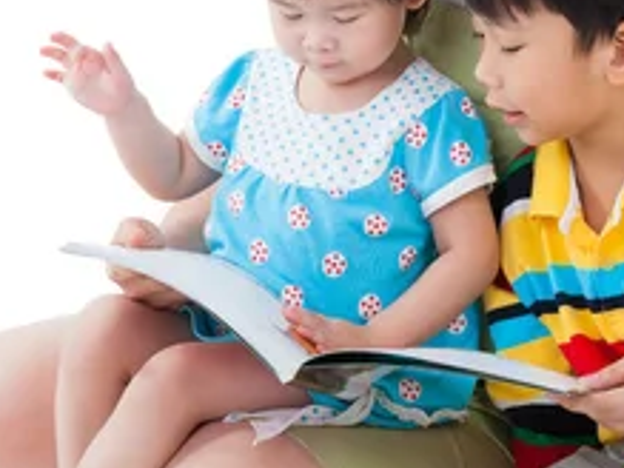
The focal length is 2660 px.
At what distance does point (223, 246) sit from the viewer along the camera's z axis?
3.28m

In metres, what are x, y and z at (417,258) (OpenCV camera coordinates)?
(0.13, 0.03, 3.19)

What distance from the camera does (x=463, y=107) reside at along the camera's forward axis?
3198 millimetres

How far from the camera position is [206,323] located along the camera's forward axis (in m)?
3.30

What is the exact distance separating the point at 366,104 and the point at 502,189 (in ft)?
0.64

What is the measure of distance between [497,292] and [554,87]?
301 mm

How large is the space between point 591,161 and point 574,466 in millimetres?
364

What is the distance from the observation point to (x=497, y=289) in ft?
10.4

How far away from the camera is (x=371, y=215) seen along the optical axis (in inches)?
125

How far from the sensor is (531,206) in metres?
3.11

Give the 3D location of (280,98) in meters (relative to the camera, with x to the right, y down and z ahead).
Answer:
(-0.04, -0.17, 3.28)

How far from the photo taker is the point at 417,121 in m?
3.18

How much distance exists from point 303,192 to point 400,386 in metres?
0.27

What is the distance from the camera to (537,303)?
10.2 feet

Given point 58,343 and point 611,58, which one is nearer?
point 611,58

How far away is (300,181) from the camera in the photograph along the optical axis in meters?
3.21

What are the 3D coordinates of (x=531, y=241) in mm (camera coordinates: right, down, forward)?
(257, 8, 3118)

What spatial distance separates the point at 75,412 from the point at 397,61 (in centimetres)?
58

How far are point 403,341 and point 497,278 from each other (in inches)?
6.2
